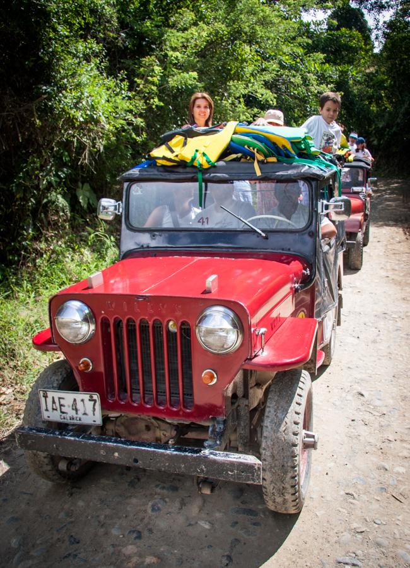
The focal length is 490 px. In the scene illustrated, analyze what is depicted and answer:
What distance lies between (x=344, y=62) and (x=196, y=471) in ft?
67.8

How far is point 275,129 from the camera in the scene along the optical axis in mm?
3877

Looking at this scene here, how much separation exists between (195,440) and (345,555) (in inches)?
45.2

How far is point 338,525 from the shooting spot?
2930 mm

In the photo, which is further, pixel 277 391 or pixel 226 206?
pixel 226 206

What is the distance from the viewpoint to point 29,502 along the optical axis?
10.6 feet

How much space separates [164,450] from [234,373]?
0.56m

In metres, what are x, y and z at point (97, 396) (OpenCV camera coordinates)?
(-0.61, 0.64, 2.81)

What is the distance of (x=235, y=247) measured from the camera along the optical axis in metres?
3.71

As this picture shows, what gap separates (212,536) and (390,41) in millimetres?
20452

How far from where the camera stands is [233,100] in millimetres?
9125

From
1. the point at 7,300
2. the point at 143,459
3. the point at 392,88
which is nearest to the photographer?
the point at 143,459

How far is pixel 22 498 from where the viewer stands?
3273mm

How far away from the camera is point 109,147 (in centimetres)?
773

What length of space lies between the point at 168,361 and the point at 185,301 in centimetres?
37

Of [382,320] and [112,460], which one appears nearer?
[112,460]

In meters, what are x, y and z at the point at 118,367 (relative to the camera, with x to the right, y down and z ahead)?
(-0.52, 0.50, 2.94)

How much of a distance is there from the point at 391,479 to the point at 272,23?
8806 millimetres

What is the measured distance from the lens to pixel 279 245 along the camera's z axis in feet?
12.1

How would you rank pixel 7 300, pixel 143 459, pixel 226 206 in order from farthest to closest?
pixel 7 300, pixel 226 206, pixel 143 459

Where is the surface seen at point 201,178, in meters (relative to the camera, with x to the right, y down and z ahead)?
(-0.03, -0.81, 3.78)

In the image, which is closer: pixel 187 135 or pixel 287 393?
pixel 287 393

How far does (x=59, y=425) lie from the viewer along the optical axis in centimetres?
310
